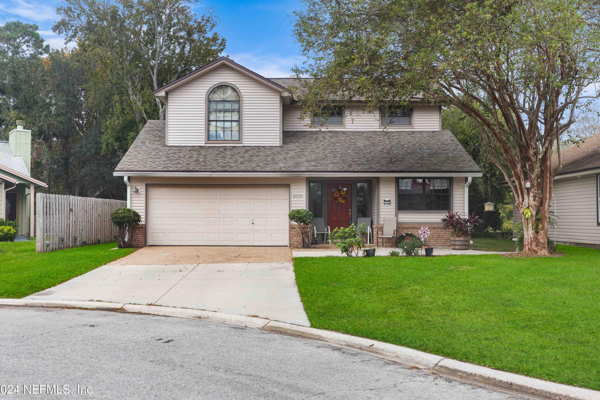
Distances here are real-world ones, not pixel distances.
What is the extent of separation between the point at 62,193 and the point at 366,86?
114ft

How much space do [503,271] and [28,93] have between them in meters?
35.0

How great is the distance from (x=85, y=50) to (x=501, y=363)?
110ft

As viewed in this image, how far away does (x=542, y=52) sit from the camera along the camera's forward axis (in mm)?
11870

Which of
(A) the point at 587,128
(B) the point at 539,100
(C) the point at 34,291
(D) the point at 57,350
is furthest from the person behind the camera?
(A) the point at 587,128

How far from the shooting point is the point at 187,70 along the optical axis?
30.0m

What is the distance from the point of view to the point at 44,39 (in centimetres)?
4053

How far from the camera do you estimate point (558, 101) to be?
12751 millimetres

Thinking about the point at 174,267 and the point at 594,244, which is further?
the point at 594,244

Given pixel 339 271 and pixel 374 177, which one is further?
pixel 374 177

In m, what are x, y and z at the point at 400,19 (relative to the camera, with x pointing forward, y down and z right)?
(13.13, -5.04, 2.82)

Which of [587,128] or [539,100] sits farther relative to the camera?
[587,128]

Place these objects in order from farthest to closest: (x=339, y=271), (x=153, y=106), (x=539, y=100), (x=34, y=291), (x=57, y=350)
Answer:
(x=153, y=106), (x=539, y=100), (x=339, y=271), (x=34, y=291), (x=57, y=350)

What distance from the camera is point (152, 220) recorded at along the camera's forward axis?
16.5 meters

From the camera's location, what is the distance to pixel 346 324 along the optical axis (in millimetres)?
6307

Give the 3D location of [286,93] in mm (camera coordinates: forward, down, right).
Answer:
(17068, -3879, -481)

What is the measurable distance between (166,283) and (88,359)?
498 cm

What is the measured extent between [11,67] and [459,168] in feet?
110

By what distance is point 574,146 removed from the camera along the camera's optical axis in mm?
21174

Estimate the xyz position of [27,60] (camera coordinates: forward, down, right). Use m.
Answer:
(36.17, -10.81, -21.06)

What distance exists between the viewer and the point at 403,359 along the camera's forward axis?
512 centimetres

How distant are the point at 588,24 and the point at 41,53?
41.7 m

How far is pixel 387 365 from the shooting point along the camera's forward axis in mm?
4957
